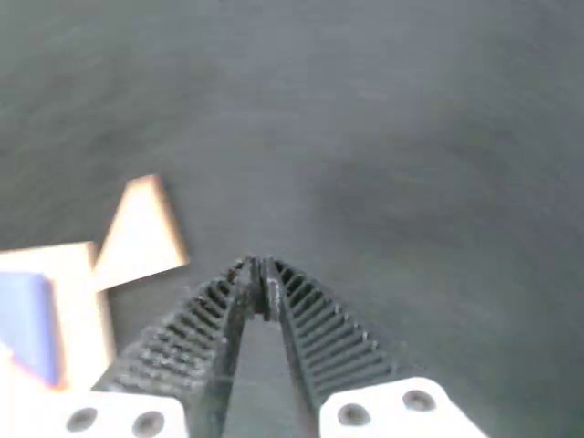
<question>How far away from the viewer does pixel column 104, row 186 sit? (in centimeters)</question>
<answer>15.6 cm</answer>
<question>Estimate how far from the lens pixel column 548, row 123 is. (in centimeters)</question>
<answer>15.3 cm</answer>
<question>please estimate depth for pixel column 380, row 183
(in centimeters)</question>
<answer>15.5 cm</answer>
